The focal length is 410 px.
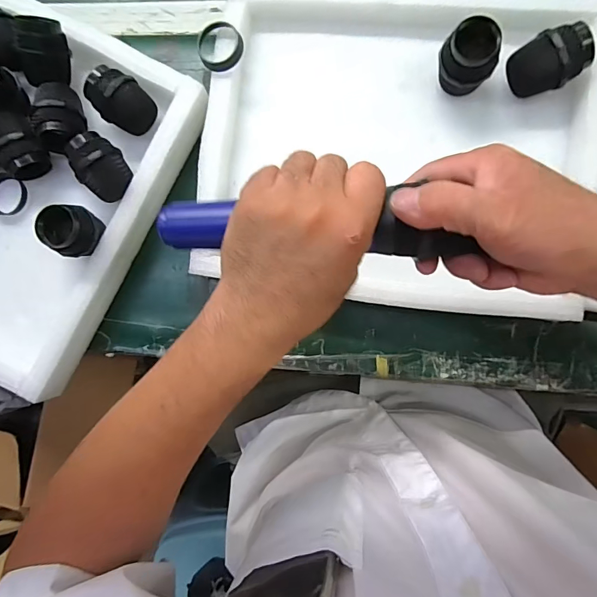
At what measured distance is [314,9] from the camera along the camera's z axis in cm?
39.8

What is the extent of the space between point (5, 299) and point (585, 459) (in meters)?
0.794

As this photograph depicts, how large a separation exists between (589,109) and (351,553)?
0.406 meters

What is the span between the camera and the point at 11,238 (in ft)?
1.456

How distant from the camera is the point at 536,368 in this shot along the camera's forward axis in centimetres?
38.9

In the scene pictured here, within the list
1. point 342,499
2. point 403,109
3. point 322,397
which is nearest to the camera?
point 342,499

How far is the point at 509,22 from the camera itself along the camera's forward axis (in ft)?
1.206

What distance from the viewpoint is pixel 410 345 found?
15.95 inches

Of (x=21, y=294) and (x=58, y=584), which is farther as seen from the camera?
(x=21, y=294)

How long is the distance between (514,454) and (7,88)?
61.7 cm

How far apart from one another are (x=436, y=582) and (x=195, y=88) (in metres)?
0.442

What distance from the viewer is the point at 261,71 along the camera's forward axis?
0.416m

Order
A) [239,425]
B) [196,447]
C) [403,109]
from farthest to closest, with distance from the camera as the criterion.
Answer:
[239,425] → [403,109] → [196,447]

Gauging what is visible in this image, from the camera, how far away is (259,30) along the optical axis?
0.411 metres

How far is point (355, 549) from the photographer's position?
26.3 centimetres

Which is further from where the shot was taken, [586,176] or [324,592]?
[586,176]

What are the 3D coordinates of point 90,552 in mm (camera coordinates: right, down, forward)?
(-125, 153, 246)

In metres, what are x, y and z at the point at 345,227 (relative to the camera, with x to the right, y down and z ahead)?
(0.026, -0.038, 0.222)

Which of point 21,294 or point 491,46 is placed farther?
point 21,294

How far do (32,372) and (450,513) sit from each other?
38.8cm

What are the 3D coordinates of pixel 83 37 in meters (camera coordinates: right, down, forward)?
(-0.217, -0.263, 0.412)

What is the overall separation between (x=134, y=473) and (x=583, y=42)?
471 mm

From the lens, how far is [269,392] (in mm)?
579
